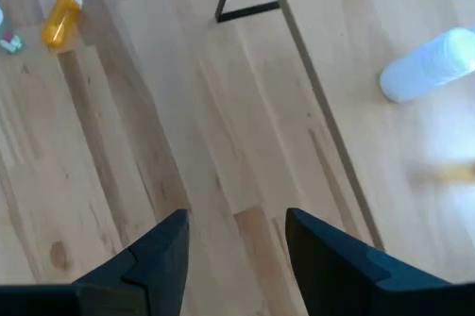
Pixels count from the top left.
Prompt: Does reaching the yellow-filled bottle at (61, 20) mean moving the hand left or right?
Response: left

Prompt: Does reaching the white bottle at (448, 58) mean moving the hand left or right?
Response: right

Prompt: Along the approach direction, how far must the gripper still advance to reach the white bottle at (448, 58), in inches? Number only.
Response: 4.7

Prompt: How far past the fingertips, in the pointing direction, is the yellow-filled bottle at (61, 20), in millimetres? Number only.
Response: 285

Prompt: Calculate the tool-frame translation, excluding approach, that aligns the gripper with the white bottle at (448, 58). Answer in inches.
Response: right: 5.7, up: 2.1

